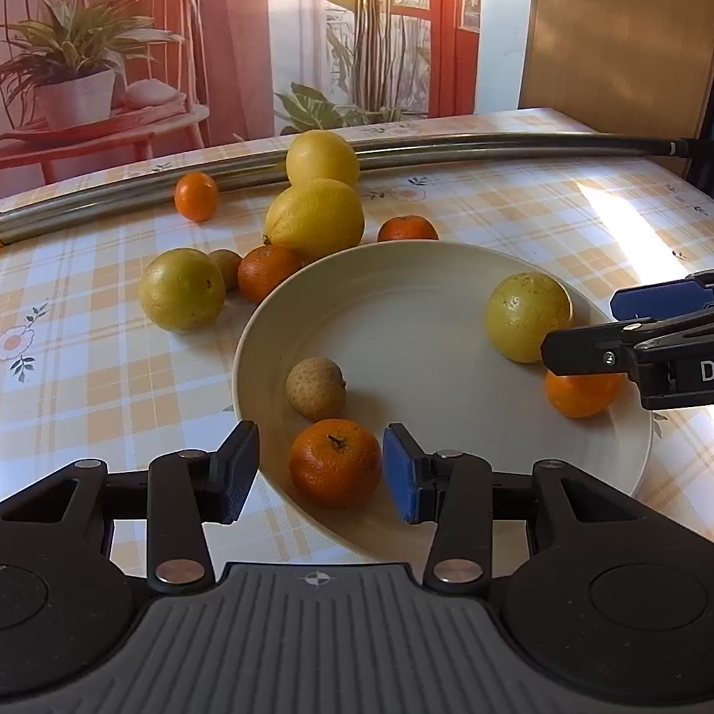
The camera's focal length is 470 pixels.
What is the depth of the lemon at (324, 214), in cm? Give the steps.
True size ≈ 6.1 cm
Edge pixels: (265, 237), (359, 202)
Size in the image = √((359 − 265)² + (237 − 202)²) = 100 px
Distance from the camera = focal length × true size / size in the image = 470 × 6.1 / 100 = 28.7 cm
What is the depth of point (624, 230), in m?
0.342
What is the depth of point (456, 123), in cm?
54.0
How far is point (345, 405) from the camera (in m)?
0.214
